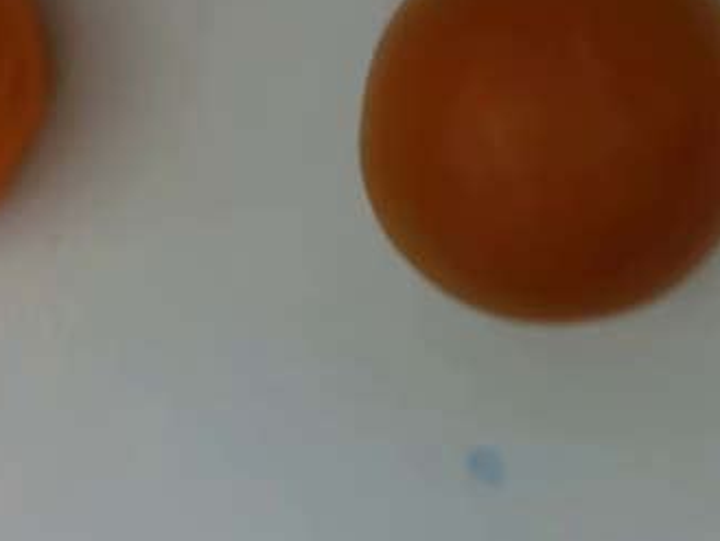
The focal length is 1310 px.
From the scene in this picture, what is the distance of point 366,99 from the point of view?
244 mm

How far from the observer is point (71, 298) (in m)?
0.27

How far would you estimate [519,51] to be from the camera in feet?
0.68

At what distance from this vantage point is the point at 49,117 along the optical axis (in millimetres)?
265

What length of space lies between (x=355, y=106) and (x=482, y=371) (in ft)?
0.19

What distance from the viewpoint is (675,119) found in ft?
0.66

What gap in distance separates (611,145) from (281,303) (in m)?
0.09

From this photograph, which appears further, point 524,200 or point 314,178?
point 314,178

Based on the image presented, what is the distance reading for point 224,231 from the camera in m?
0.26

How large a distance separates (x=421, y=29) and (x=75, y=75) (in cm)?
7.7

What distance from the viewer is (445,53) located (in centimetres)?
21.6

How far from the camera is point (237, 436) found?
261 millimetres

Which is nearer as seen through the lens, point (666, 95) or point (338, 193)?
point (666, 95)

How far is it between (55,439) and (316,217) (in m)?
0.07

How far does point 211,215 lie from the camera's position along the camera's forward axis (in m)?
0.26

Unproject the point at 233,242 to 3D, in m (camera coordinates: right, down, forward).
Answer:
(-0.025, -0.006, 0.262)

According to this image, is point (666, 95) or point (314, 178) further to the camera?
point (314, 178)

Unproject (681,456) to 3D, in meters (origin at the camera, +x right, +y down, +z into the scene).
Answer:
(0.062, 0.036, 0.253)

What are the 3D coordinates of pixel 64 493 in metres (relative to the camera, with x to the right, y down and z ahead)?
(-0.059, 0.045, 0.265)

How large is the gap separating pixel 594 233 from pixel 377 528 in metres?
0.09

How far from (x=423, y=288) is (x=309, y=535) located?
5.4 centimetres
